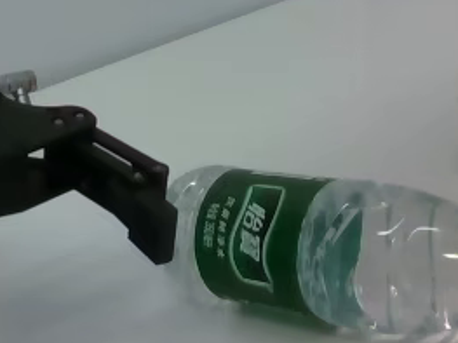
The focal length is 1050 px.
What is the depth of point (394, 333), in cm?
41.9
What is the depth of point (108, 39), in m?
0.929
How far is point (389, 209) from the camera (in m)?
0.417
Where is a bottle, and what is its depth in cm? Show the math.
Location: (352, 253)
Edge pixels: (364, 329), (388, 185)
Size in the image = √((388 - 364)² + (329 - 185)²) = 146 px
Actual size ≈ 5.8 cm
Distance from the camera = focal length × actual size / size in the image = 1050 × 5.8 / 146 = 41.7 cm
